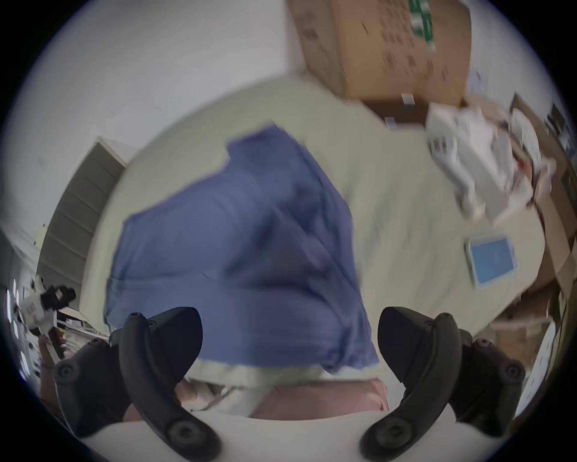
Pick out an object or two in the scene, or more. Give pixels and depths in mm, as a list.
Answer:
- blue shirt (238,256): 251 mm
- green bed (405,225): 226 mm

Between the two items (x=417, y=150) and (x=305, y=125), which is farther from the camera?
(x=305, y=125)

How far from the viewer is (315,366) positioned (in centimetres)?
18.1

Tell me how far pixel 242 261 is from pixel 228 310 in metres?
0.07

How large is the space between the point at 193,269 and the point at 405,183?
1.331 ft

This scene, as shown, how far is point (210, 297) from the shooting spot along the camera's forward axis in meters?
0.23

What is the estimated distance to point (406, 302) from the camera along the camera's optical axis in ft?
0.60

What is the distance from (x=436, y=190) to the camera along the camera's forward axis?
233mm

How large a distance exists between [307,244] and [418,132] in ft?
1.34

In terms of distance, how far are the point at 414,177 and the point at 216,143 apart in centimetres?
51.5

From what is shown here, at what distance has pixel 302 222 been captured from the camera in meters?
0.23

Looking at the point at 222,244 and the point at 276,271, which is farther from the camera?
the point at 222,244

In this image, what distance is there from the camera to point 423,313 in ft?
0.55

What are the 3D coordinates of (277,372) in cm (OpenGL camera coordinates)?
(-1.6, -20.2, -18.9)

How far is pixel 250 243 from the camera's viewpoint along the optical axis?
0.834 ft

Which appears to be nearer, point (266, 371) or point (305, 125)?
point (266, 371)

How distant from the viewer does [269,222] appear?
0.25 m

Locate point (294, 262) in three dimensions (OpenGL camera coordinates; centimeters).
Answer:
(0.7, -3.9, -21.1)
